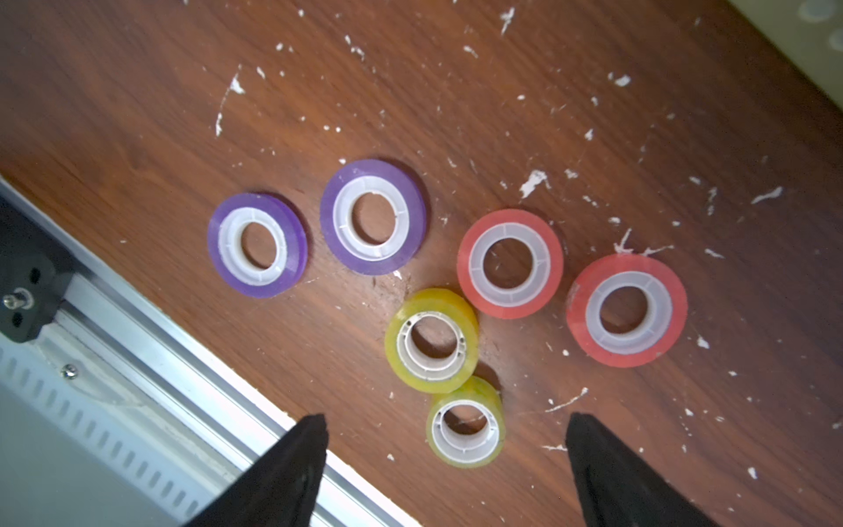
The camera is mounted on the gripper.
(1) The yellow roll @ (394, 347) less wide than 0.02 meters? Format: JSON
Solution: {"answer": false}
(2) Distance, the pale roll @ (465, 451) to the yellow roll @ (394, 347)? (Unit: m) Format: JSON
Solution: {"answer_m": 0.069}
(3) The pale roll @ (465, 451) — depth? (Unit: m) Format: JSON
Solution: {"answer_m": 0.165}
